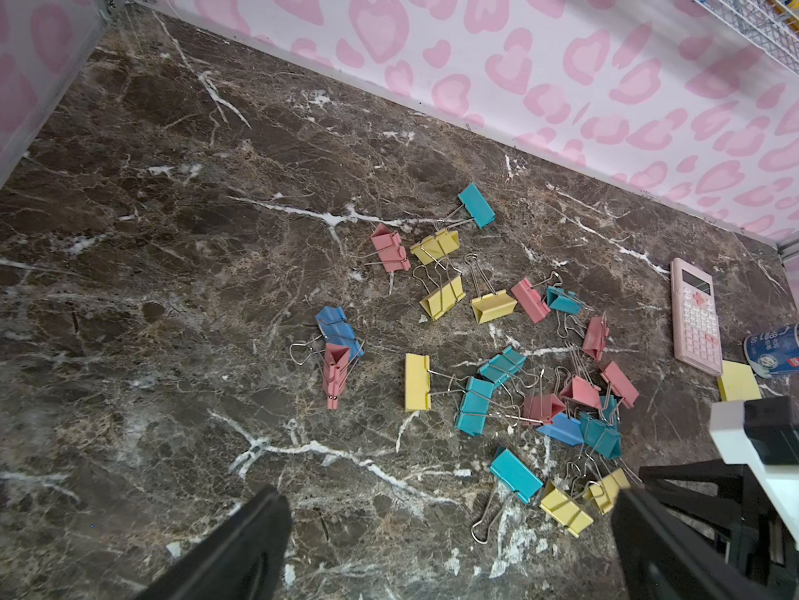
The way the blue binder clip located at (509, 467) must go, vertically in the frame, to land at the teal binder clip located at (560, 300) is up.
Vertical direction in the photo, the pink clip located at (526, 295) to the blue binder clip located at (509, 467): down.
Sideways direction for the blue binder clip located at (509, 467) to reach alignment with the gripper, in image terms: left.
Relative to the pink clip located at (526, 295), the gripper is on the left.
